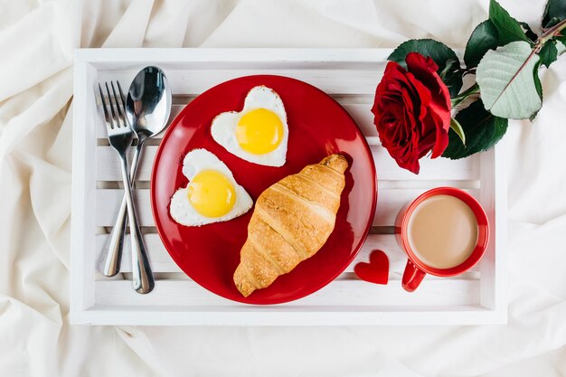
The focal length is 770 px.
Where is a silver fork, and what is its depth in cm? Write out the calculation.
Position in the image: (122, 146)
Endpoints: (111, 83), (146, 291)
Span in pixels = √((146 - 111)² + (291 - 83)²) = 211 px
Actual span ≈ 20.7 cm
Depth = focal length · actual span / span in pixels = 770 · 20.7 / 211 = 75.5 cm
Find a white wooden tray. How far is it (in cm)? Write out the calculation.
Position in the image: (316, 306)
Endpoints: (74, 168), (504, 248)
Span in pixels = √((504 - 74)² + (248 - 168)²) = 437 px
Actual span ≈ 43.1 cm
Depth = focal length · actual span / span in pixels = 770 · 43.1 / 437 = 75.9 cm
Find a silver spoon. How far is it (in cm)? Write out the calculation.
Position in the image: (145, 127)
Endpoints: (134, 287), (152, 66)
Span in pixels = √((152 - 134)² + (287 - 66)²) = 222 px
Actual span ≈ 21.7 cm
Depth = focal length · actual span / span in pixels = 770 · 21.7 / 222 = 75.3 cm
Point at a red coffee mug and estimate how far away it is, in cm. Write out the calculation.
Position in the image: (414, 261)
Endpoints: (401, 280), (476, 202)
Span in pixels = √((476 - 401)² + (280 - 202)²) = 108 px
Actual span ≈ 10.0 cm
Depth = focal length · actual span / span in pixels = 770 · 10.0 / 108 = 71.3 cm
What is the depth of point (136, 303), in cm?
76.6
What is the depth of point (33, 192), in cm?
79.6
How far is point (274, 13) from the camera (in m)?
0.795
